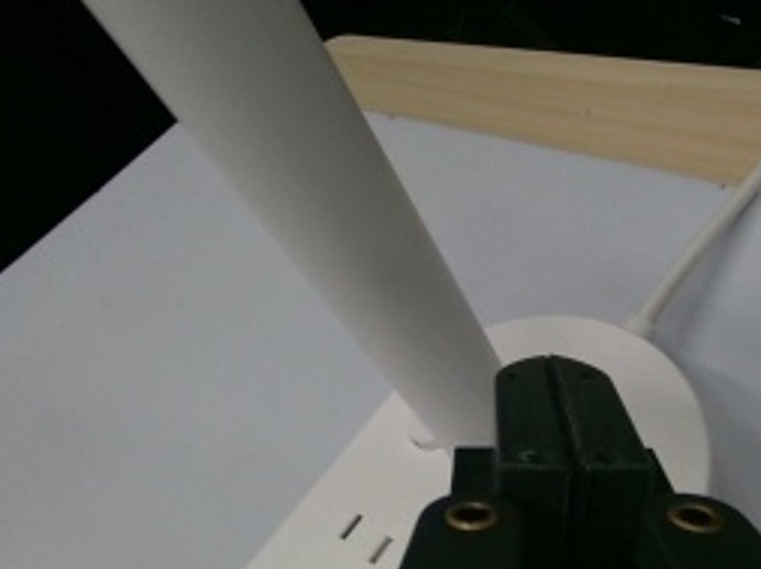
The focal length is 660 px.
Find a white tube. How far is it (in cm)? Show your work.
Pixel: (326, 209)
Endpoints: (272, 233), (380, 147)
Size in pixels = sqrt((380 - 272)^2 + (233 - 147)^2) = 138 px
Physical size ≈ 2.1 cm
Distance from the camera = focal length * physical size / size in pixels = 660 * 2.1 / 138 = 10.0 cm
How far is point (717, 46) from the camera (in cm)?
117.0
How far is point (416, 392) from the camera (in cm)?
12.2
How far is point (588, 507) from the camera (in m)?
0.076
